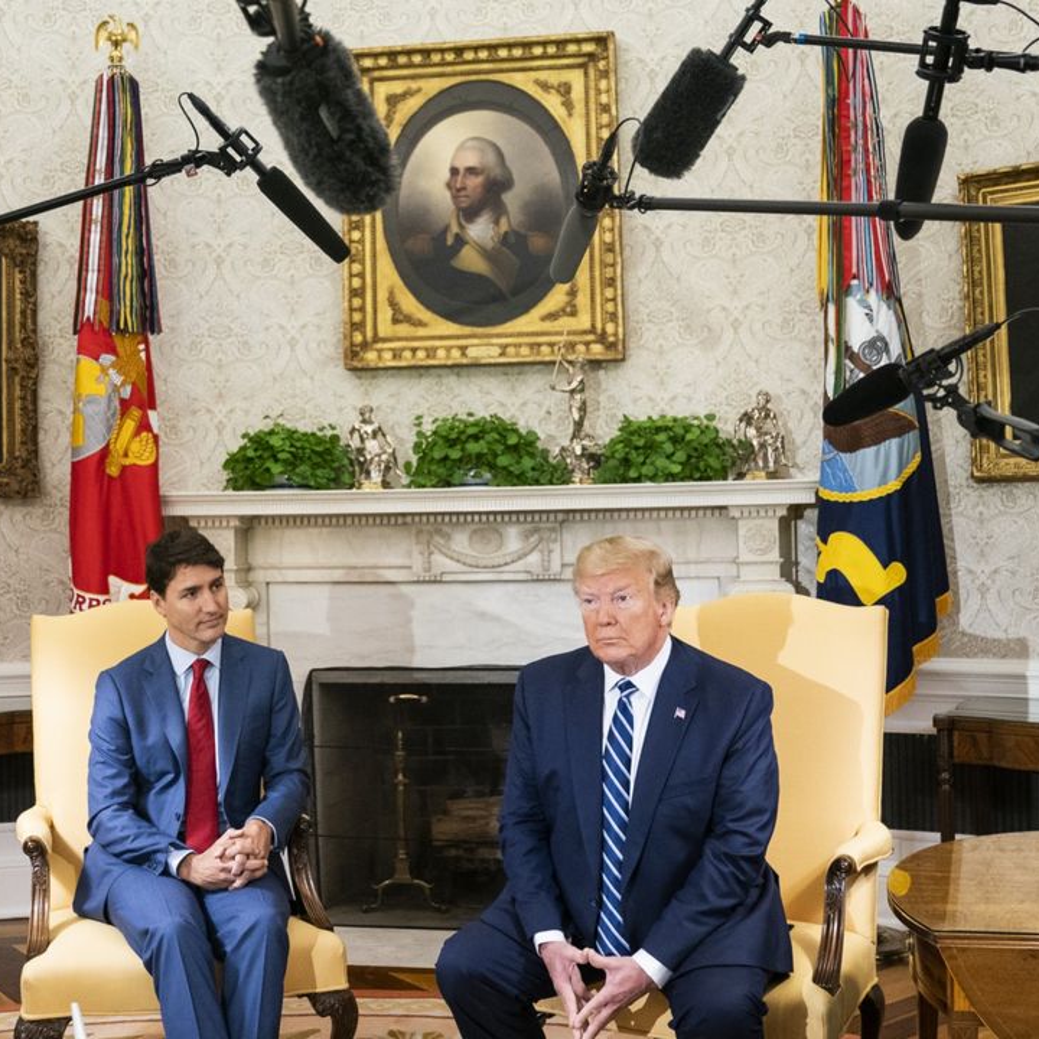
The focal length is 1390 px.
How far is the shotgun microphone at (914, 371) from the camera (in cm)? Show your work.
Opposite edges: (824, 423), (1003, 323)
Real span parallel to the image plane ≈ 23.7 cm
Apparent span = sqrt((1003 - 824)^2 + (423 - 323)^2) = 205 px
Depth = focal length * real span / apparent span = 1390 * 23.7 / 205 = 160.7 cm
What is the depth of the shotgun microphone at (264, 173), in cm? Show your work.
Opposite edges: (184, 94), (350, 254)
Real span parallel to the image plane ≈ 35.5 cm
Apparent span = sqrt((350 - 184)^2 + (254 - 94)^2) = 231 px
Depth = focal length * real span / apparent span = 1390 * 35.5 / 231 = 213.6 cm
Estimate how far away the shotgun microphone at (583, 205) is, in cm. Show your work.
Opposite edges: (617, 129), (563, 283)
Real span parallel to the image plane ≈ 23.5 cm
Apparent span = sqrt((617 - 563)^2 + (283 - 129)^2) = 163 px
Depth = focal length * real span / apparent span = 1390 * 23.5 / 163 = 200.4 cm
